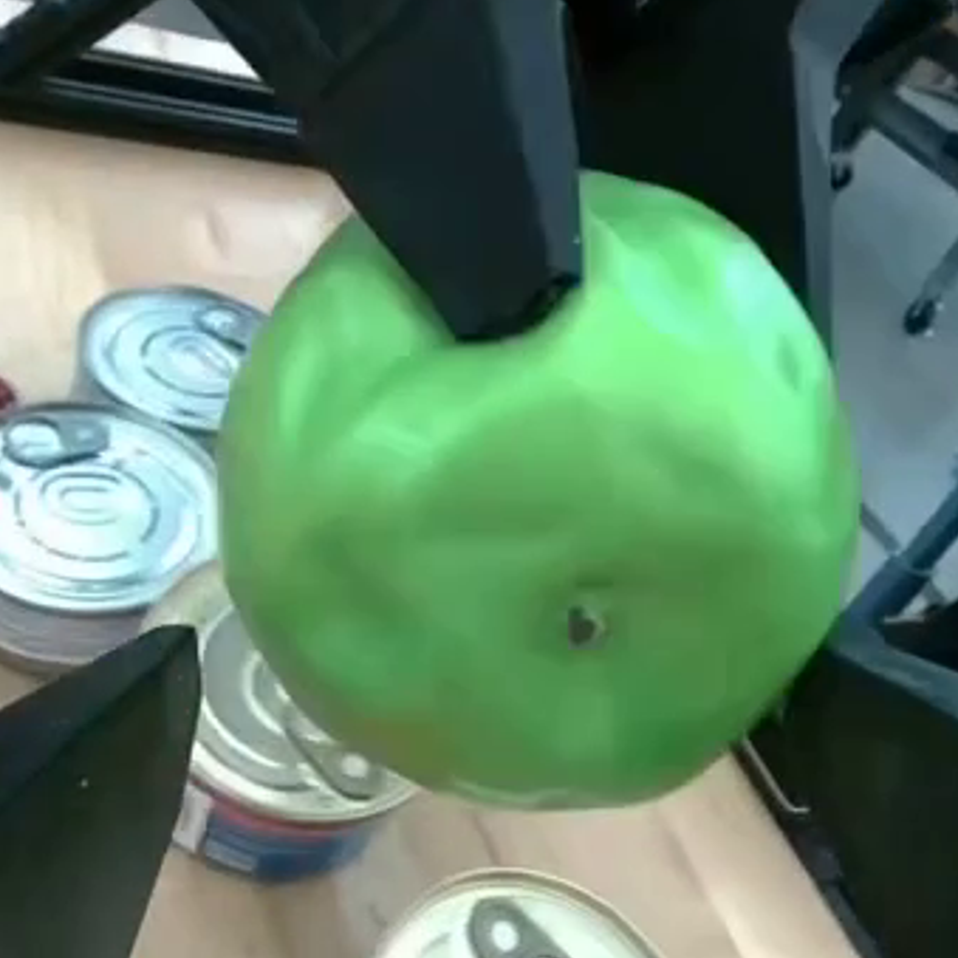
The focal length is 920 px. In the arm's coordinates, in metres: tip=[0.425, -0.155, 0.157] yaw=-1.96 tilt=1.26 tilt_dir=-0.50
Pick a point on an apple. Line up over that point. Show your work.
Apple: at (543, 538)
Going straight down, the gripper lands at: (479, 649)
Offset right in the image ≈ -0.005 m, after correcting for the viewing angle (in raw pixels, the point is right of the landing spot)
Offset up in the image ≈ -0.010 m, after correcting for the viewing angle (in raw pixels, the point is above the landing spot)
Image right, in the arm's axes = (cos(yaw), sin(yaw)) = (cos(-1.96), sin(-1.96)) = (-0.379, -0.925)
Image up, in the arm's axes = (-sin(yaw), cos(yaw)) = (0.925, -0.379)
Move = offset right × image right + offset up × image up = -0.005 × (-0.379, -0.925) + (-0.010) × (0.925, -0.379) = (-0.007, 0.008) m
Goal = tip + move = (0.425, -0.155) + (-0.007, 0.008) = (0.418, -0.147) m
Distance to move = √((-0.007)² + 0.008²) = 0.011 m
Lined up already (within 0.02 m)? 0.011 < 0.02, so yes
